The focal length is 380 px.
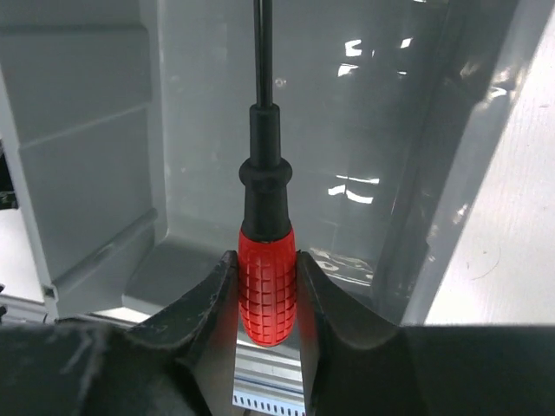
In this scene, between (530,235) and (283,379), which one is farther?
(283,379)

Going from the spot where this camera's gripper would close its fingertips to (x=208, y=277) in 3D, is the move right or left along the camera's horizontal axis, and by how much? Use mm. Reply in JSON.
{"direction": "left", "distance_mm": 17}

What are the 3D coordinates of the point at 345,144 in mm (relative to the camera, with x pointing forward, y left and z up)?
(348, -63, 59)

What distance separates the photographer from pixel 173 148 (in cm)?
40.3

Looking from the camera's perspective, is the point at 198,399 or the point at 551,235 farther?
the point at 551,235

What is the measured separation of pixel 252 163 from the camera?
0.118 meters

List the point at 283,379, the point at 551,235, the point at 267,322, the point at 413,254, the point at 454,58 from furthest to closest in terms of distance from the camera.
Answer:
1. the point at 283,379
2. the point at 551,235
3. the point at 454,58
4. the point at 413,254
5. the point at 267,322

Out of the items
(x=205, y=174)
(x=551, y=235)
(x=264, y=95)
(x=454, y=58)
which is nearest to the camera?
(x=264, y=95)

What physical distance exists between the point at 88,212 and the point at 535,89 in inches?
14.85

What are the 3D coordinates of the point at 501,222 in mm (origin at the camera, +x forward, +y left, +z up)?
(338, -202, -13)

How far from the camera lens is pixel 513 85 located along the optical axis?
14.9 cm

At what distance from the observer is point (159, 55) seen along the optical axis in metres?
0.360

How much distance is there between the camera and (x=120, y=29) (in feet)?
1.020

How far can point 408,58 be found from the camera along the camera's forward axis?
30.2cm

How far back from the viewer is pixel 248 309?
0.464ft

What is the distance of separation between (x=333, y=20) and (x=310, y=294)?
27.4cm

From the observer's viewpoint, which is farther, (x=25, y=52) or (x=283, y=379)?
(x=283, y=379)

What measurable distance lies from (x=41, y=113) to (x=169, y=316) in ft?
0.786

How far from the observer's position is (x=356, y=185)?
36.2 centimetres

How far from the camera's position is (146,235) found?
0.425 meters

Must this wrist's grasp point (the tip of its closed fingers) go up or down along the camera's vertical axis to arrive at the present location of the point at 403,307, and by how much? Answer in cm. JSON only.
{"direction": "down", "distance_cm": 4.0}

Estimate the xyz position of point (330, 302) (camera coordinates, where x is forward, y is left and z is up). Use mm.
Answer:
(91, -13, -23)

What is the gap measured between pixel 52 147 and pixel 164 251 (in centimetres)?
20.2

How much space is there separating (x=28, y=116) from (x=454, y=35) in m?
0.301

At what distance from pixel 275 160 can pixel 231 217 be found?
1.016 feet

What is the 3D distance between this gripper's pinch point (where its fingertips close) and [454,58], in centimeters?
19.6

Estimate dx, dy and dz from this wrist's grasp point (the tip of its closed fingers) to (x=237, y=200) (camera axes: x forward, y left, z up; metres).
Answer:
(0.260, 0.041, 0.027)
